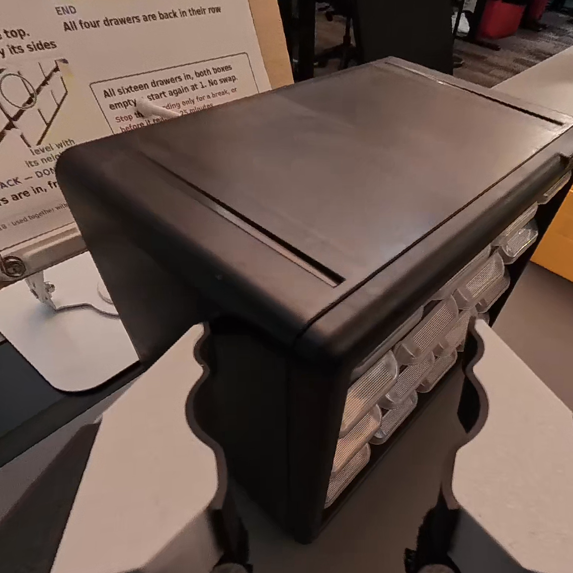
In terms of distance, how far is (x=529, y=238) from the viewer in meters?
0.279

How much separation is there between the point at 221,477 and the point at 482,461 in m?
0.050

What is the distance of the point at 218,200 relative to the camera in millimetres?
174

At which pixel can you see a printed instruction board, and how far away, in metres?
(43, 29), 0.273 metres

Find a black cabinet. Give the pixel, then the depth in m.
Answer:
[356, 165], 0.198 m

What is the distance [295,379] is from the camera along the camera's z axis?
133 mm

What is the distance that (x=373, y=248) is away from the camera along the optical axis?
0.493 ft

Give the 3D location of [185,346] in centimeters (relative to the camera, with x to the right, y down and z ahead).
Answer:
(-2.8, 1.8, 11.9)

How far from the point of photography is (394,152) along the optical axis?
208 millimetres

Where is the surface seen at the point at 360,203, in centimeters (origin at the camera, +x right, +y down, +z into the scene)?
(3.2, -3.3, 17.3)

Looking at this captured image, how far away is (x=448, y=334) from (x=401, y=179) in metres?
0.112

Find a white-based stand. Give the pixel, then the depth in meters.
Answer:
(63, 343), 0.395 meters

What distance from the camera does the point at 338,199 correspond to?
0.175m

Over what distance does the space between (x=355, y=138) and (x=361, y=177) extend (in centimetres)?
3.8

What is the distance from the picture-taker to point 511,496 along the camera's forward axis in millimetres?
62

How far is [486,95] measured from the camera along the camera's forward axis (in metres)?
0.273
